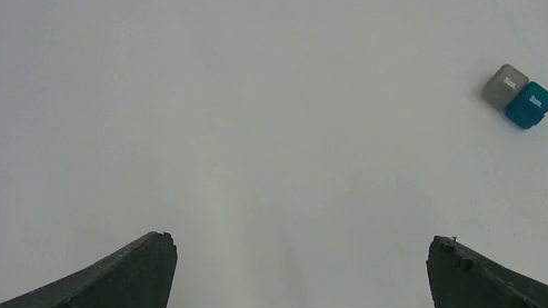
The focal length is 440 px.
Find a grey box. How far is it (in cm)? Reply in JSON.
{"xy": [502, 88], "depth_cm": 39.8}
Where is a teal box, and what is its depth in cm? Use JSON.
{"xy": [535, 100], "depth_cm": 39.2}
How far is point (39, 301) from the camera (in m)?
0.087
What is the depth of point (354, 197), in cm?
36.6
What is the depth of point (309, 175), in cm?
37.1
